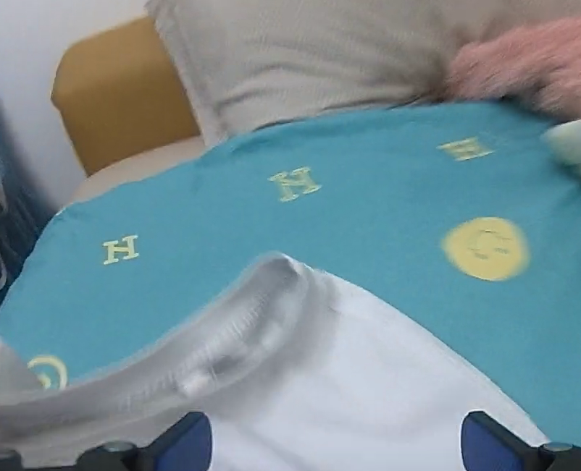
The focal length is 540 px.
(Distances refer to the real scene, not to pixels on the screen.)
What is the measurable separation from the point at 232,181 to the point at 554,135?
34.5 centimetres

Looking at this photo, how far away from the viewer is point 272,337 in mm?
359

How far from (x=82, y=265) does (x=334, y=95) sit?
370 mm

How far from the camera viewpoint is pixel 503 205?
1.529 ft

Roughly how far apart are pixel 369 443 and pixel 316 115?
1.529 feet

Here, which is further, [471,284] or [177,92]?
[177,92]

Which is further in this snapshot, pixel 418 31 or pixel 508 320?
pixel 418 31

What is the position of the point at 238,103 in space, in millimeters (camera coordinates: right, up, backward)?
(-70, 177, -706)

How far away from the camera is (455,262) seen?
41.7 cm

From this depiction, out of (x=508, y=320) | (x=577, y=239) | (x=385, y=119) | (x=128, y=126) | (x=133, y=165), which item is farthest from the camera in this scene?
(x=128, y=126)

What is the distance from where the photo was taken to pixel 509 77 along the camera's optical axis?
23.10 inches

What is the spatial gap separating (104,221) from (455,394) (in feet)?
1.557

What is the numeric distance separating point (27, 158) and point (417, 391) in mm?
1031

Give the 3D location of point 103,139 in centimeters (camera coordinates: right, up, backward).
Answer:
(-31.2, 16.5, -85.8)

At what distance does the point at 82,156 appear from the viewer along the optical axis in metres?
0.884

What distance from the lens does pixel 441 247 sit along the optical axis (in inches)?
17.19

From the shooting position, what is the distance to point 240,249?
0.499m

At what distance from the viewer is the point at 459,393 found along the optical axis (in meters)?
0.295

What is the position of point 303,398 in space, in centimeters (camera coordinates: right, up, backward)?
(0.7, -9.9, -32.0)

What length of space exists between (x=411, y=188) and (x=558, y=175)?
14.8cm

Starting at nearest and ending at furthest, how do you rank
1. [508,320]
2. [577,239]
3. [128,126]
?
1. [508,320]
2. [577,239]
3. [128,126]

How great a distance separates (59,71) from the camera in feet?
2.820
